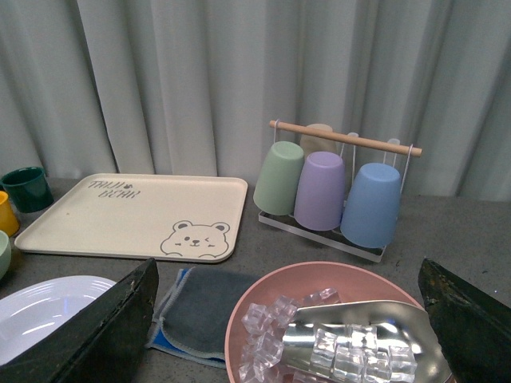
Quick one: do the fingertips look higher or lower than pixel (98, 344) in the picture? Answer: higher
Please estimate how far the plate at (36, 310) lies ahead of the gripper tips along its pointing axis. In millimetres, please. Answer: 201 millimeters
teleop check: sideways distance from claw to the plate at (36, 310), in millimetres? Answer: left by 293 millimeters
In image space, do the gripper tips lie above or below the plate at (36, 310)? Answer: above
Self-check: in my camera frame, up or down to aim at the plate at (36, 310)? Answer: down
